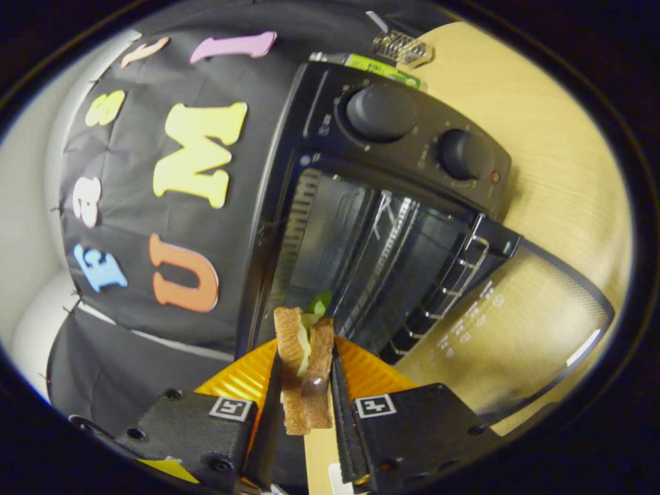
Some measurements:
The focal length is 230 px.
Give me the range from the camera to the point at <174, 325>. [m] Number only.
0.71
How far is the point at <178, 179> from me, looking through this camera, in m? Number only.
0.54
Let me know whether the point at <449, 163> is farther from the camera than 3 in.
yes
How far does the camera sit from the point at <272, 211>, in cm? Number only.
11
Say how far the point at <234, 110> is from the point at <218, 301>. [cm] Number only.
69
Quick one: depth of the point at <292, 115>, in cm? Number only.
9
